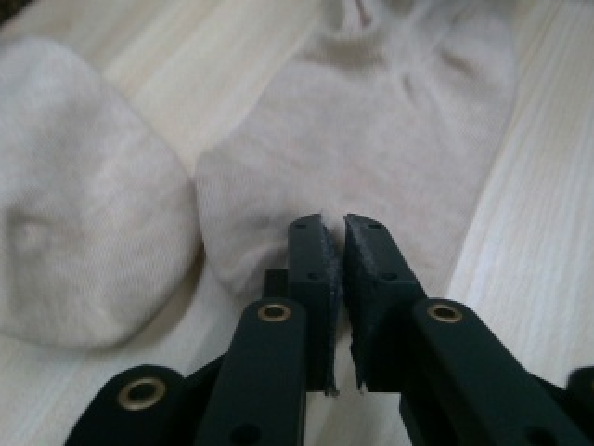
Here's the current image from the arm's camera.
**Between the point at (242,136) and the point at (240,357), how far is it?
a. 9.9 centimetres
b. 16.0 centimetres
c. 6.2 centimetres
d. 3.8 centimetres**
a

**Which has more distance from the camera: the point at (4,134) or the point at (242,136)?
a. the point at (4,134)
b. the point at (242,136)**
b

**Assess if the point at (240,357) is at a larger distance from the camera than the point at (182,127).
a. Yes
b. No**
b

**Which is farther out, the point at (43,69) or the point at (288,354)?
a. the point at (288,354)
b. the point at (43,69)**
b

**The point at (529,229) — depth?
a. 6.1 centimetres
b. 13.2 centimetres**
b

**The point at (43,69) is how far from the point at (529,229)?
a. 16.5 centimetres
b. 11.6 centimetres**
a

